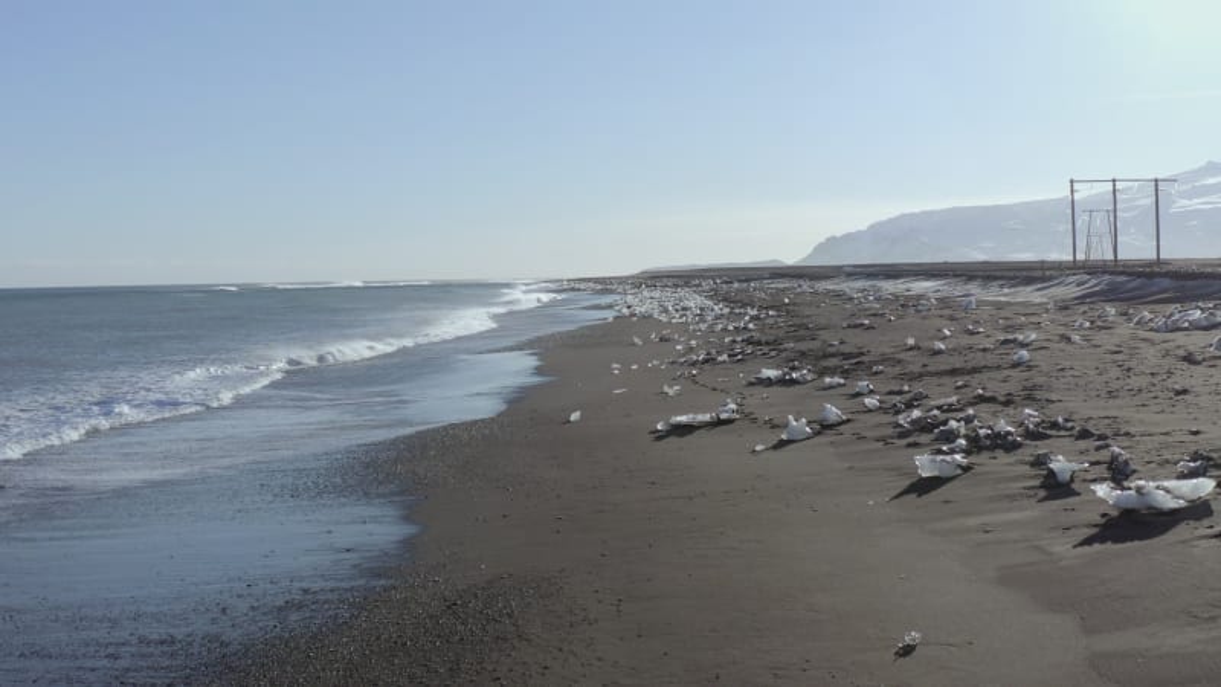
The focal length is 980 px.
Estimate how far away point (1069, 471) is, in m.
6.668
